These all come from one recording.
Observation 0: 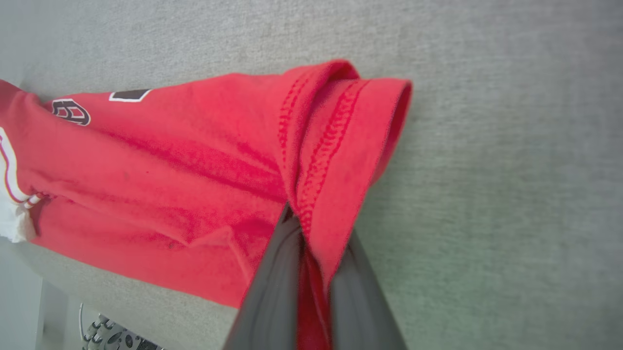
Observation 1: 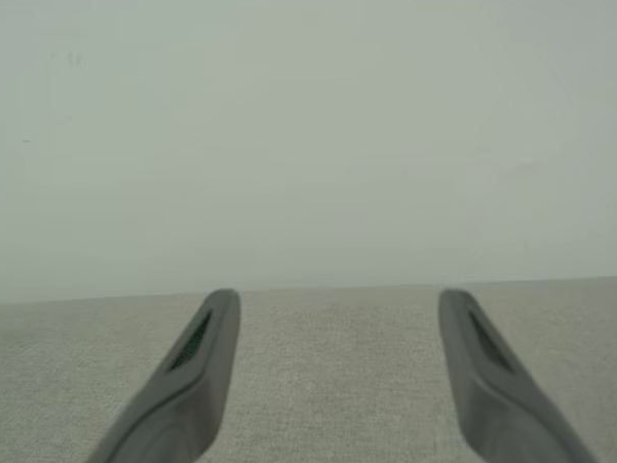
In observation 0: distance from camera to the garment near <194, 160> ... 5.6 in
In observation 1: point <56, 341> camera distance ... 17.8 in
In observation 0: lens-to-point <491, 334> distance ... 3.5 in
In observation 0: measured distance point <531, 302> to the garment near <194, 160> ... 6.8 in
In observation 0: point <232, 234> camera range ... 4.9 in
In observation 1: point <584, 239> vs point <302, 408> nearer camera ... point <302, 408>
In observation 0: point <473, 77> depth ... 3.7 in
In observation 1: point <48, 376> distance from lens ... 15.6 in
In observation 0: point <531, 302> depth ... 3.4 in
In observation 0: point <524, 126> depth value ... 3.4 in
